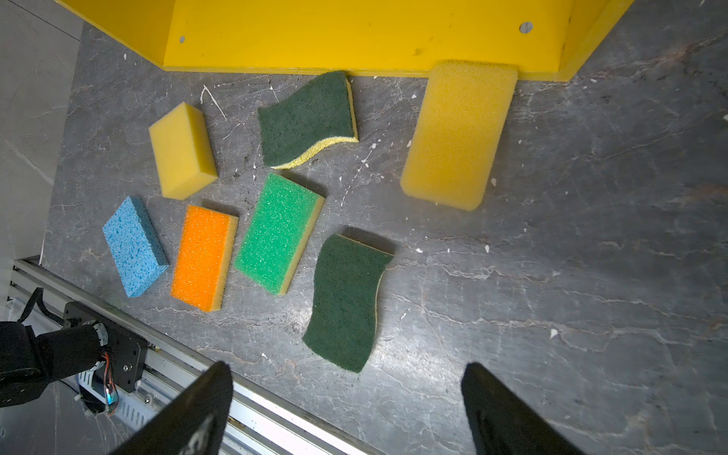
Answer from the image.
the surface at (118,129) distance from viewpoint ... 16.7 in
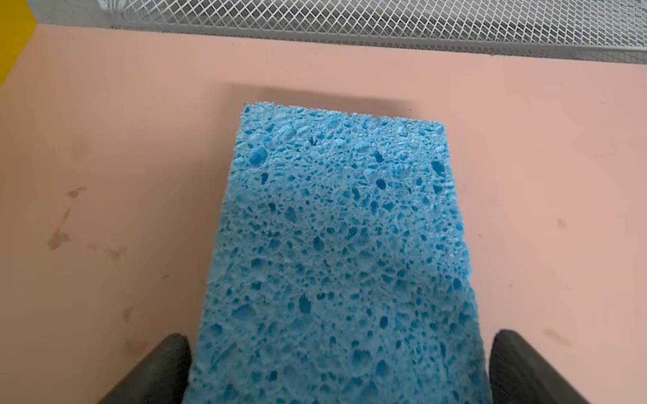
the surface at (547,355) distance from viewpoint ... 4.7 in
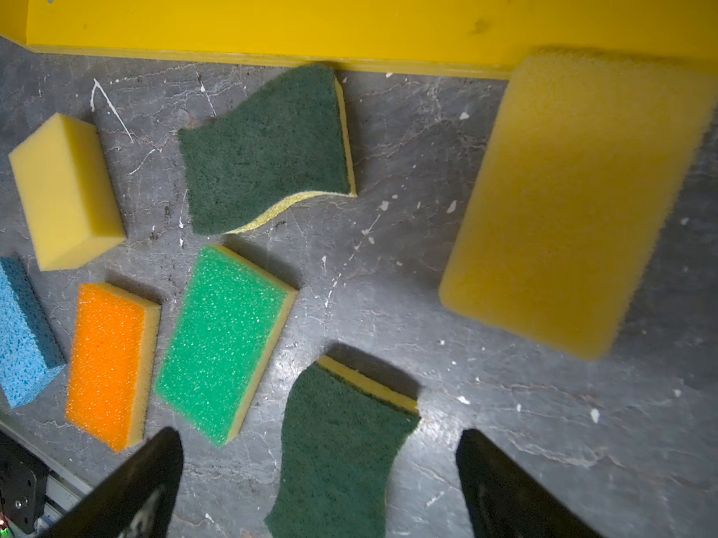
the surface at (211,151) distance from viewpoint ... 7.1 in
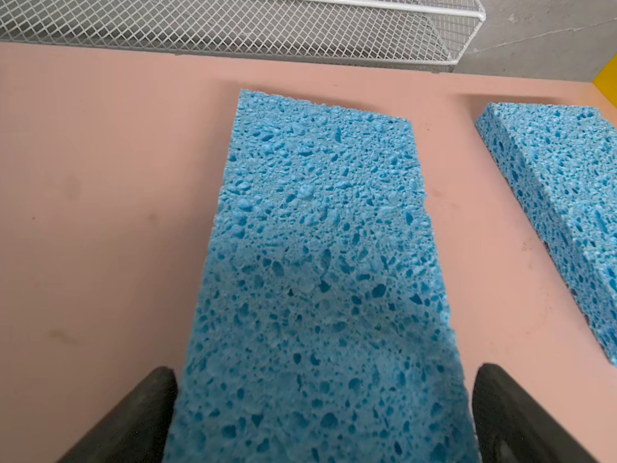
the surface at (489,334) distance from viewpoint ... 5.2 in
